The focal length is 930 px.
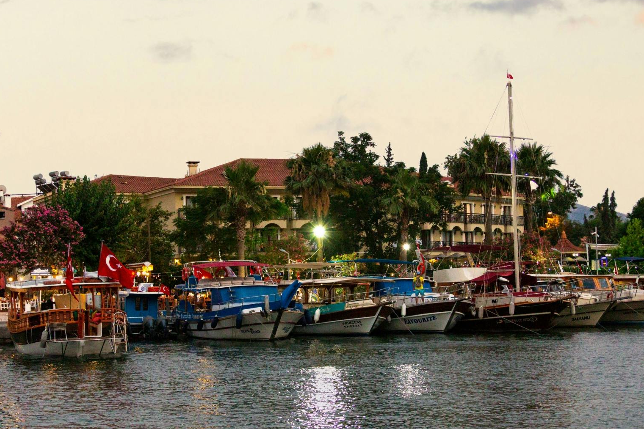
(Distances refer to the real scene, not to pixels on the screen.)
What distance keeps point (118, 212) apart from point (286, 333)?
21.8m

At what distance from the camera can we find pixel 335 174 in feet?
243

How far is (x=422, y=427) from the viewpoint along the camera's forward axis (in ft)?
74.1

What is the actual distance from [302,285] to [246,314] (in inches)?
326

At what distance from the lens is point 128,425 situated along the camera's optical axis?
74.5 feet

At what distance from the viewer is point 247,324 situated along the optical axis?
46785mm

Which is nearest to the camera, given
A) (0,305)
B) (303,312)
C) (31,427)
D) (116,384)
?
(31,427)

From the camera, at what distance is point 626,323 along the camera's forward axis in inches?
2304

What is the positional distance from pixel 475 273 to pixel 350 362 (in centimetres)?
2425

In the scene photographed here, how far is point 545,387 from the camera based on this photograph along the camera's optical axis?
2904cm

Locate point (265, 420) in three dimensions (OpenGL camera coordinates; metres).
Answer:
(-1.44, -5.25, -23.56)

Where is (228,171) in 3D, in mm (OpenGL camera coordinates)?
(-7231, 3352, -71455)

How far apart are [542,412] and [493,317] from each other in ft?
88.8

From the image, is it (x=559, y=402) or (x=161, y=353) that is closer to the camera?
(x=559, y=402)

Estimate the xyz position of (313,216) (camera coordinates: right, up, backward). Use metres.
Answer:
(-0.68, -0.20, -77.82)

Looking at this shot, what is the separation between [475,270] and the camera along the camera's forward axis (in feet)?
194

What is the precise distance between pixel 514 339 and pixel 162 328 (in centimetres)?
1867

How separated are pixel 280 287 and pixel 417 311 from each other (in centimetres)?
843

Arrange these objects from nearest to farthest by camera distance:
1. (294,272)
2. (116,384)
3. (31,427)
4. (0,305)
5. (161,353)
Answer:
(31,427) → (116,384) → (161,353) → (0,305) → (294,272)

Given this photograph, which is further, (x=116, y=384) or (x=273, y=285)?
(x=273, y=285)

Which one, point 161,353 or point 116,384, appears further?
point 161,353

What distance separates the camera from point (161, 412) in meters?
24.7

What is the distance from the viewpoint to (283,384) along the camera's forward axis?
98.5ft
